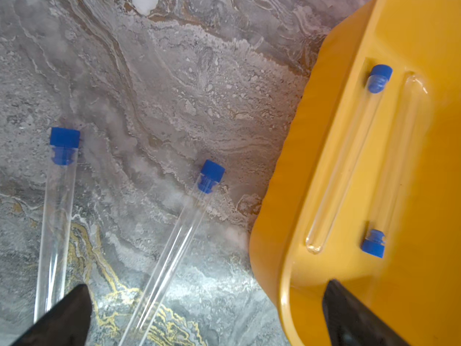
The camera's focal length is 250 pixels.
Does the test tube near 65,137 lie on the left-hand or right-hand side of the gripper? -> left
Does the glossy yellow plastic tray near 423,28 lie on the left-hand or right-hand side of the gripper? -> right
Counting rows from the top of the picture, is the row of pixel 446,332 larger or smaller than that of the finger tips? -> Larger
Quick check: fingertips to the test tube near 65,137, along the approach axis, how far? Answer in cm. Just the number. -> 7.2
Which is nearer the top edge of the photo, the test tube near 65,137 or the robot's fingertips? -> The test tube near 65,137
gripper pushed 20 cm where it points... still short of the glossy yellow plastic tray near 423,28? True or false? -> False
